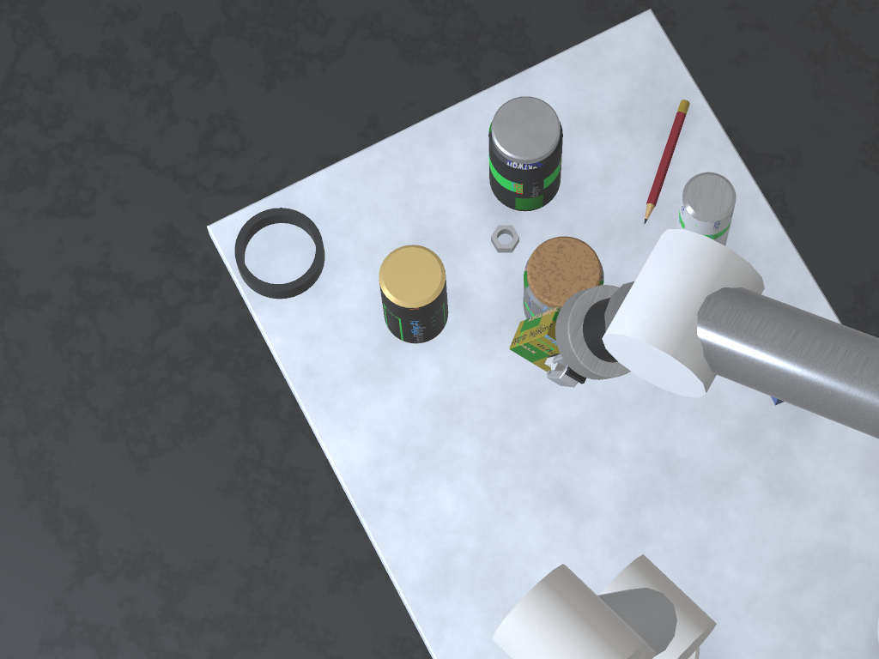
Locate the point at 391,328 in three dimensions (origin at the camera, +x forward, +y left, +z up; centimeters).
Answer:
(261.6, 4.9, 0.1)

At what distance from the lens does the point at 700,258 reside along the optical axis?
6.879 ft

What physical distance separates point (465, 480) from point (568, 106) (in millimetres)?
421

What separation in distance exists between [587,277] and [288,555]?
108.7 centimetres

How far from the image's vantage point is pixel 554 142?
2545 mm

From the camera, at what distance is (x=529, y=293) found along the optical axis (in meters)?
2.550

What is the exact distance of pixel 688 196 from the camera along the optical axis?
2532 millimetres

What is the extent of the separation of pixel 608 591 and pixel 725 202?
0.429m

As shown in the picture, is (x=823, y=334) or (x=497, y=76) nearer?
(x=823, y=334)

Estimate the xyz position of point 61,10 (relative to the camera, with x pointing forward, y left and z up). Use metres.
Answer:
(3.764, 0.555, 0.468)

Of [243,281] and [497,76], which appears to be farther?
[497,76]

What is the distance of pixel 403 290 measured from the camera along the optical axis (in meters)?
2.521

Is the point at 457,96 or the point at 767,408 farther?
the point at 457,96

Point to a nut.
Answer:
(503, 231)

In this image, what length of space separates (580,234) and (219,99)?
117.1cm

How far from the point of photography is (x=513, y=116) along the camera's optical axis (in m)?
2.554

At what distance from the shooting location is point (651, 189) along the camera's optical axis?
105.18 inches

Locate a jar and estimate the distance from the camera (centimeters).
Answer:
[525, 154], 254.1 centimeters

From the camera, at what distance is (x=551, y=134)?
8.357 ft
